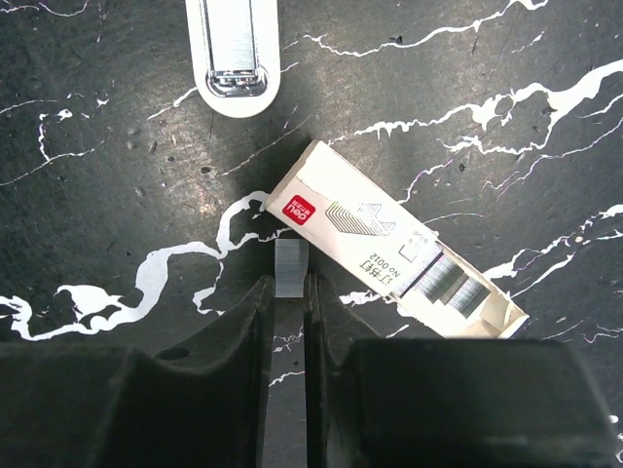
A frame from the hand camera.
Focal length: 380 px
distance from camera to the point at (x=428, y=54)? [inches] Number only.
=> 5.1
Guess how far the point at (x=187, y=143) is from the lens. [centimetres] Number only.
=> 13.4
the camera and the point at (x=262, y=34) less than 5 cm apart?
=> no
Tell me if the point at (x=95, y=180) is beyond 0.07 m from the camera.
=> yes
